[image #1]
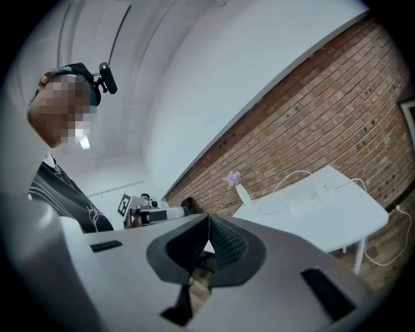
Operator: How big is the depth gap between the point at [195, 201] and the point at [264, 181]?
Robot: About 76.1cm.
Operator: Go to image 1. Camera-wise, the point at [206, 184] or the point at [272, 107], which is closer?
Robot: The point at [272, 107].
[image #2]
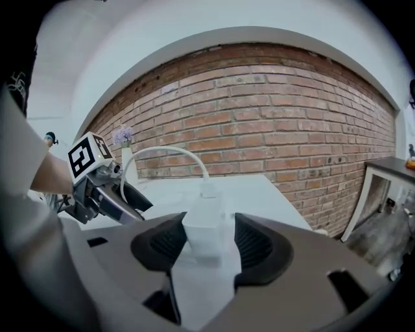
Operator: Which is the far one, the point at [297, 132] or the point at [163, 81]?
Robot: The point at [163, 81].
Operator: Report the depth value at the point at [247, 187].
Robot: About 31.3cm.
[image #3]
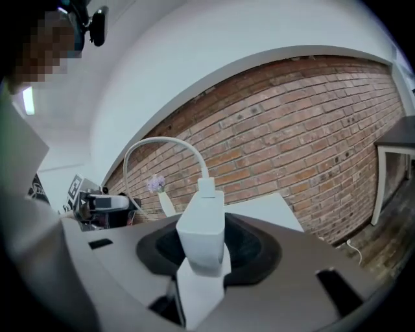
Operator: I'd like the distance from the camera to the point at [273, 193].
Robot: About 46.9cm.
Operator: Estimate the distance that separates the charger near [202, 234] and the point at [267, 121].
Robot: About 56.4cm.
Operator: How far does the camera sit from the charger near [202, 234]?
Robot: About 6.2cm.
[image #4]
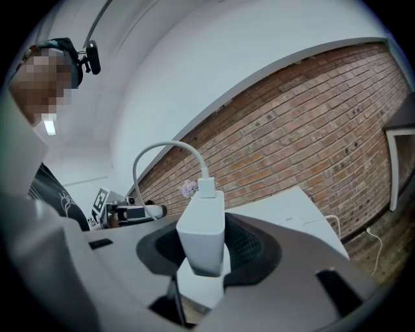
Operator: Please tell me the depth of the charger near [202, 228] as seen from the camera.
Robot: About 7.1cm.
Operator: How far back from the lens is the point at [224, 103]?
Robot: About 58.4cm.
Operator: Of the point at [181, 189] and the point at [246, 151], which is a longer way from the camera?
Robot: The point at [181, 189].
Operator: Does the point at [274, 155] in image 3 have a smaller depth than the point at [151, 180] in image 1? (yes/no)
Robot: Yes.
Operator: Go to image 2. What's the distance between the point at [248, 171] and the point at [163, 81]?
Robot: About 68.7cm.
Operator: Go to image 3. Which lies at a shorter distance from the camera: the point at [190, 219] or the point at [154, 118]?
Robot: The point at [190, 219].
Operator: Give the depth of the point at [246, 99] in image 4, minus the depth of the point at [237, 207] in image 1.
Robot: -45.4cm.
